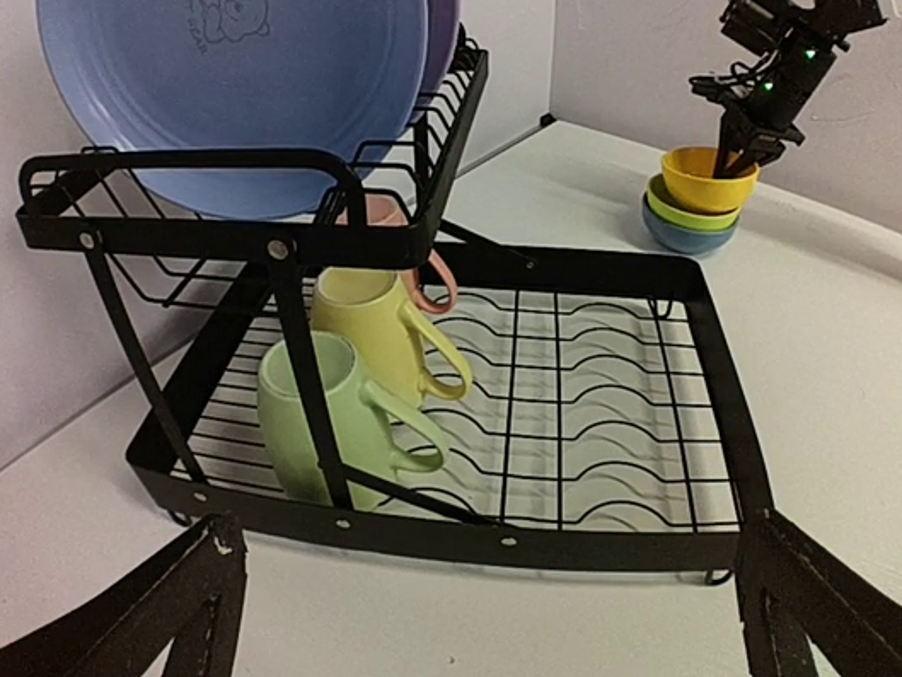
Determine which of the yellow mug at (362, 306) and the green mug at (362, 408) is closer to the gripper's fingertips and name it.

green mug

Considering the dish rack at (607, 456) and the blue plate at (232, 2), which is farther from the gripper's fingertip position?

dish rack

